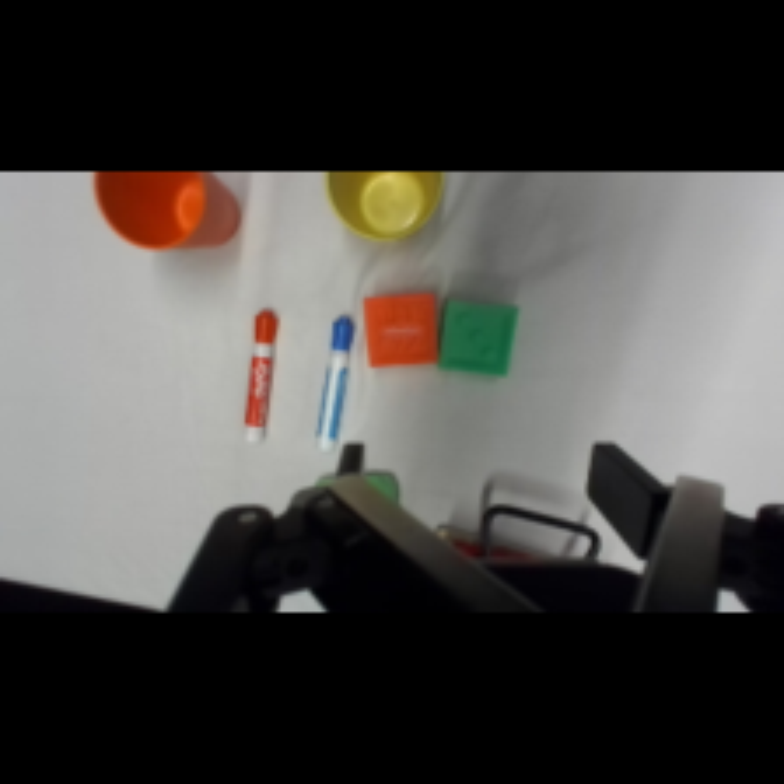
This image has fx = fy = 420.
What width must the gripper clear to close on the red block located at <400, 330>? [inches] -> About 2.1 inches
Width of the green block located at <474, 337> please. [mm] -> About 56 millimeters
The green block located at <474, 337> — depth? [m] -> About 0.339 meters
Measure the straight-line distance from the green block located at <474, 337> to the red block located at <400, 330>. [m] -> About 0.059 meters
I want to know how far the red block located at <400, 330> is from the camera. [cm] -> About 34.4 centimeters
